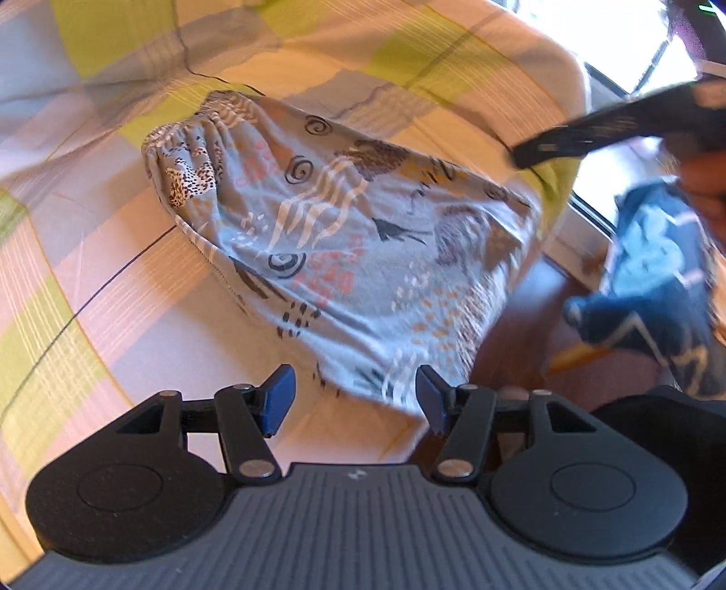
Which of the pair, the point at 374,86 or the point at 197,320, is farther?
the point at 374,86

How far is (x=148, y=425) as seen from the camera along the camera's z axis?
0.241ft

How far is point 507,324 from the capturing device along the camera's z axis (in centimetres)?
72.7

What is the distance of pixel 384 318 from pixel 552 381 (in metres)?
0.642

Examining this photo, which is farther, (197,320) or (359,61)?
(359,61)

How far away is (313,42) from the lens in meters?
0.424

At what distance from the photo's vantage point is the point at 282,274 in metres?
0.256

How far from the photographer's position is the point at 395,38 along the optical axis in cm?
38.1

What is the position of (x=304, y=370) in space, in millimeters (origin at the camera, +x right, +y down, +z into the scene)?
(-40, 61, 247)

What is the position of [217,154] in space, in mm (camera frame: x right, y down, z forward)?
(-139, -133, 296)

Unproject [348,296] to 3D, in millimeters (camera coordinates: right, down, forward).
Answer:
(-7, 5, 260)

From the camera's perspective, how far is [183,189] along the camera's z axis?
0.843 ft

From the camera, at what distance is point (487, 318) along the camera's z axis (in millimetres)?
308

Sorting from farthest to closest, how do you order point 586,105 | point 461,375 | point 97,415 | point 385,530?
1. point 586,105
2. point 461,375
3. point 97,415
4. point 385,530

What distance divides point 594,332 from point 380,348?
383 millimetres

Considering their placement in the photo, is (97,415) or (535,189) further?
(535,189)

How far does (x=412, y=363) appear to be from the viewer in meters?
0.259

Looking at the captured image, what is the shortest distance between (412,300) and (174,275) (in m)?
0.204

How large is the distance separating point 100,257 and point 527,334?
81.4 cm

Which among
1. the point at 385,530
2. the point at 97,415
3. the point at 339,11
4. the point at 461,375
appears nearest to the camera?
the point at 385,530

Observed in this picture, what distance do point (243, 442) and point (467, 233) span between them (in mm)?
277

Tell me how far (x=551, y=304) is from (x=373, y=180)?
0.679 metres

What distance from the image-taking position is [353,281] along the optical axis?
0.877 feet
